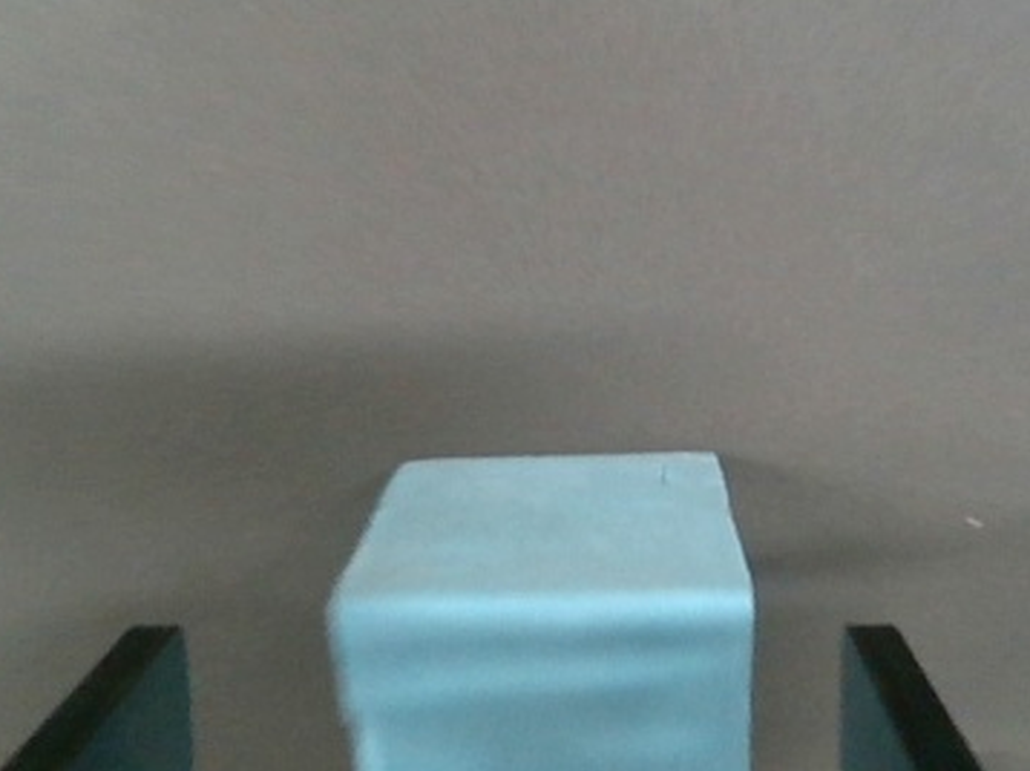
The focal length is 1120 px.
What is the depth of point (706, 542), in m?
0.178
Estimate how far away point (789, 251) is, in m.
0.212
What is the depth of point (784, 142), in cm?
20.9
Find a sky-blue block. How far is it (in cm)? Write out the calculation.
Position in the image: (542, 619)
Edge pixels: (343, 703), (749, 703)
Apparent size = 749 - 343 = 406 px
Actual size ≈ 5.9 cm
Distance = focal length × actual size / apparent size = 1120 × 5.9 / 406 = 16.3 cm
